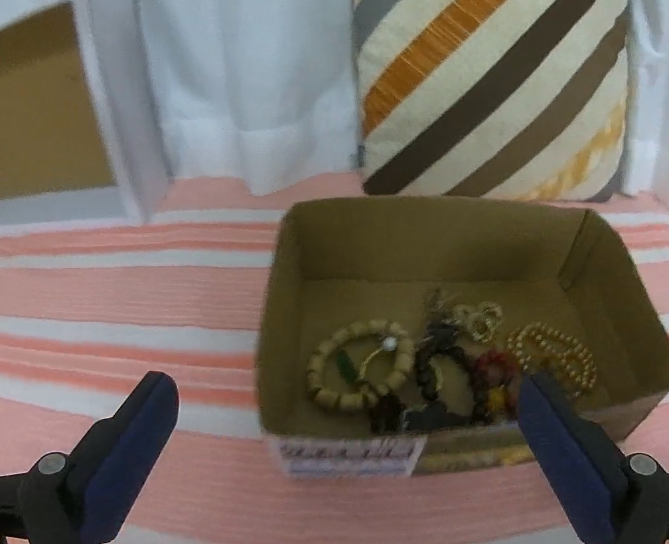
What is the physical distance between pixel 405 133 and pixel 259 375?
0.344m

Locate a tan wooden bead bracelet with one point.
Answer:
(349, 339)

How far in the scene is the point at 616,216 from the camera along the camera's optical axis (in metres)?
0.488

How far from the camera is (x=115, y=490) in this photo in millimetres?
69

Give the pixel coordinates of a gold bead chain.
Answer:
(555, 352)

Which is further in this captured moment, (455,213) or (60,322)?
(60,322)

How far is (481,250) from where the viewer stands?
0.371 metres

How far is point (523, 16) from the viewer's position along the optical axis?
14.65 inches

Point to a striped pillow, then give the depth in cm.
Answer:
(488, 53), 39.4 cm

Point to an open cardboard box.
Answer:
(608, 246)

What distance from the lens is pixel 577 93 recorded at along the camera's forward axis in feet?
1.349

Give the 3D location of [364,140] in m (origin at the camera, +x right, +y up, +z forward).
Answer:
(0.037, 0.167, 0.503)

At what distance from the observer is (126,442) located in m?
0.078

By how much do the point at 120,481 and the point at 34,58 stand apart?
0.616m

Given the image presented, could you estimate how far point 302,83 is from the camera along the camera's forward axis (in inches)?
18.14

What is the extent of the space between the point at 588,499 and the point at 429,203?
29.5 centimetres

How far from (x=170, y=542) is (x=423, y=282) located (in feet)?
1.055

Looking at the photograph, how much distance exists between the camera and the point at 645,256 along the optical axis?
0.425 meters

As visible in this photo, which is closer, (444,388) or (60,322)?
(444,388)

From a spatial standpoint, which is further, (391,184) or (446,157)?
(391,184)

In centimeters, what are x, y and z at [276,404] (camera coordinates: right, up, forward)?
(-3.8, -8.7, 25.9)
